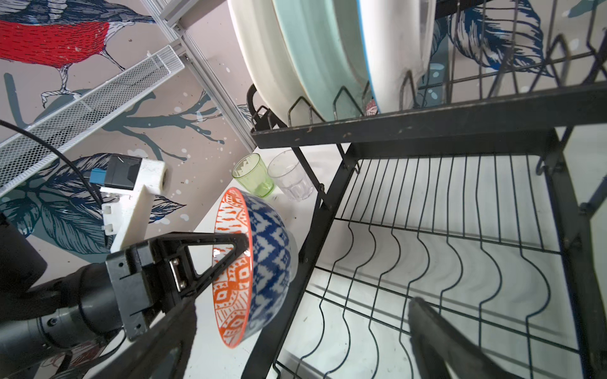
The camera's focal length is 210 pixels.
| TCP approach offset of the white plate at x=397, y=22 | 2.9 inches |
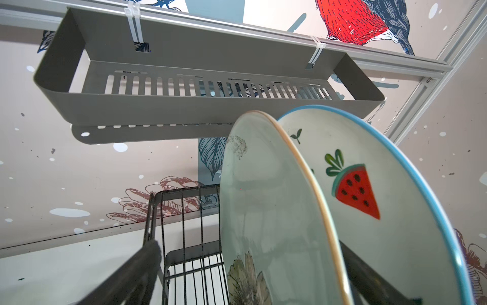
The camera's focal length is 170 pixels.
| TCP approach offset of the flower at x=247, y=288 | 1.0 inches |
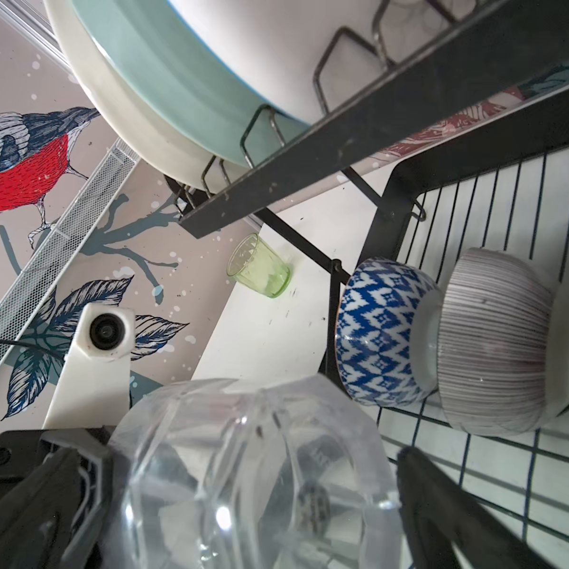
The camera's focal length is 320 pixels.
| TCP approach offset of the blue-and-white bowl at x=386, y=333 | 4.6 inches |
